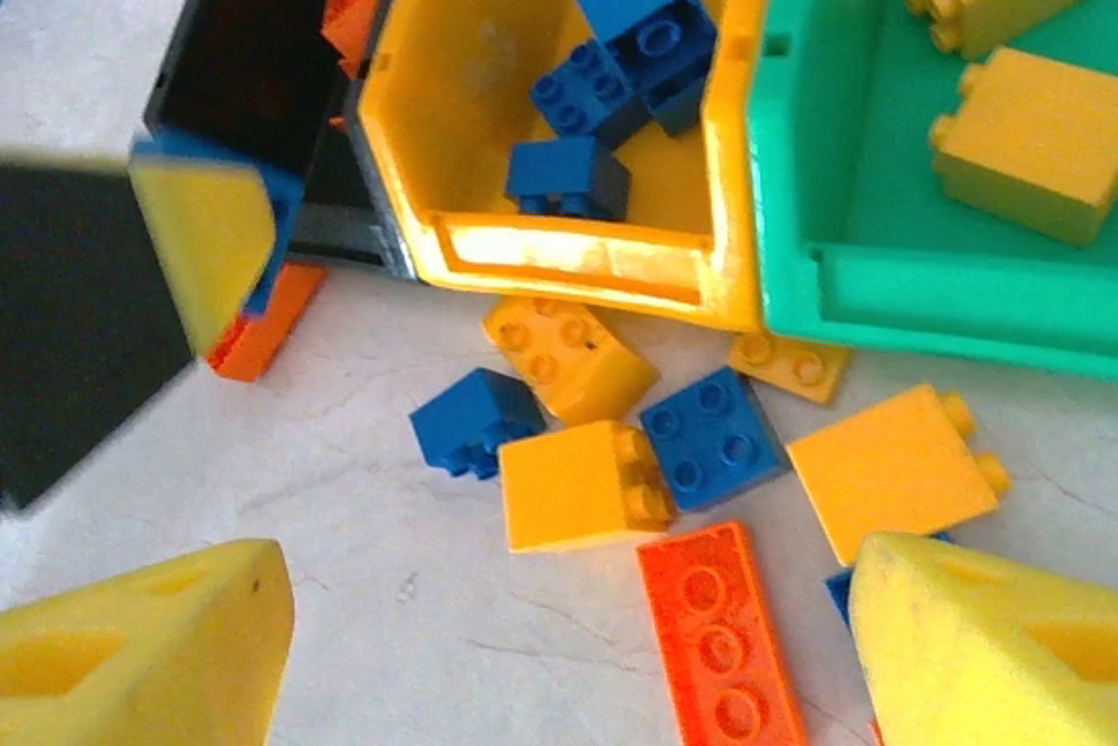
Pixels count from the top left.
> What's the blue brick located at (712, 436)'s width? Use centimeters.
3.2 cm
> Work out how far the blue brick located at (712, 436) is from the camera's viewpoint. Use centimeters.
22.7 cm
